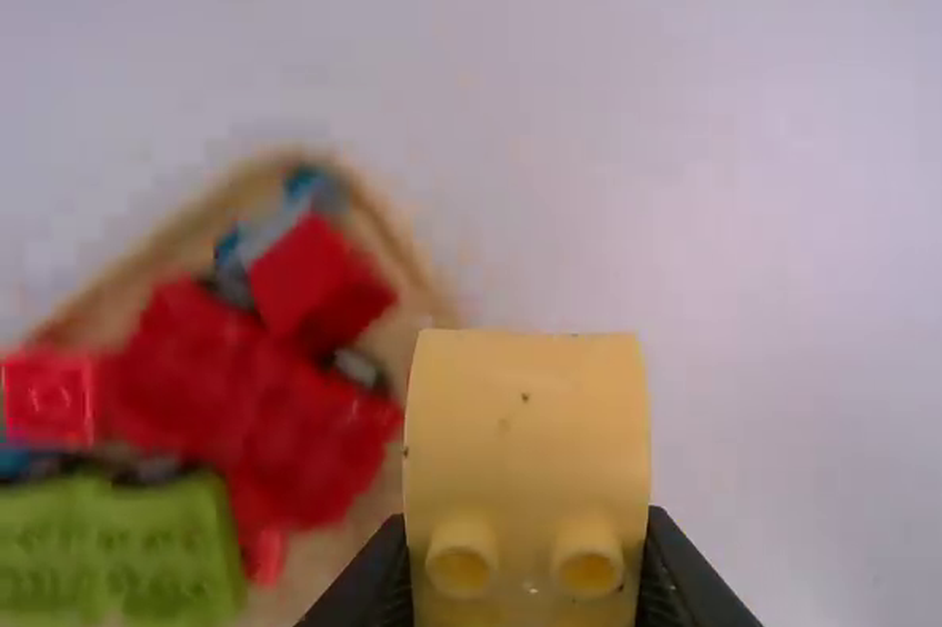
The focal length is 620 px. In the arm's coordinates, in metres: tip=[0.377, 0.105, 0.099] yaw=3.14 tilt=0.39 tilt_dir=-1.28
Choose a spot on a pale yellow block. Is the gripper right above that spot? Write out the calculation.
Pale yellow block: at (528, 459)
Going straight down, the gripper lands at: (525, 546)
Gap right in the image: about 0.002 m
Gap up in the image: about 0.018 m
Image right, in the arm's axes = (cos(yaw), sin(yaw)) = (cos(3.14), sin(3.14)) = (-1.000, 0.002)
Image up, in the arm's axes = (-sin(yaw), cos(yaw)) = (-0.002, -1.000)
Move = gap right * image right + gap up * image up = 0.002 * (-1.000, 0.002) + 0.018 * (-0.002, -1.000) = (-0.002, -0.018) m
Target = tip + move = (0.377, 0.105) + (-0.002, -0.018) = (0.375, 0.087) m
Length of the move = sqrt((-0.002)^2 + (-0.018)^2) = 0.018 m
Lined up (within 0.02 m)? 0.018 < 0.02, so yes
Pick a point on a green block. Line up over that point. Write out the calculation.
Green block: at (167, 550)
Going straight down, the gripper lands at: (525, 546)
Gap right in the image: about -0.132 m
Gap up in the image: about -0.049 m
Image right, in the arm's axes = (cos(yaw), sin(yaw)) = (cos(3.14), sin(3.14)) = (-1.000, 0.002)
Image up, in the arm's axes = (-sin(yaw), cos(yaw)) = (-0.002, -1.000)
Move = gap right * image right + gap up * image up = -0.132 * (-1.000, 0.002) + (-0.049) * (-0.002, -1.000) = (0.132, 0.049) m
Target = tip + move = (0.377, 0.105) + (0.132, 0.049) = (0.509, 0.154) m
Length of the move = sqrt(0.132^2 + 0.049^2) = 0.141 m
Lined up before moving (within 0.02 m)? 0.141 >= 0.02, so no
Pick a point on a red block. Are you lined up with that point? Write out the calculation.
Red block: at (320, 292)
Going straight down, the gripper lands at: (525, 546)
Gap right in the image: about -0.075 m
Gap up in the image: about 0.036 m
Image right, in the arm's axes = (cos(yaw), sin(yaw)) = (cos(3.14), sin(3.14)) = (-1.000, 0.002)
Image up, in the arm's axes = (-sin(yaw), cos(yaw)) = (-0.002, -1.000)
Move = gap right * image right + gap up * image up = -0.075 * (-1.000, 0.002) + 0.036 * (-0.002, -1.000) = (0.075, -0.036) m
Target = tip + move = (0.377, 0.105) + (0.075, -0.036) = (0.452, 0.069) m
Length of the move = sqrt(0.075^2 + (-0.036)^2) = 0.083 m
Lined up (within 0.02 m)? 0.083 >= 0.02, so no
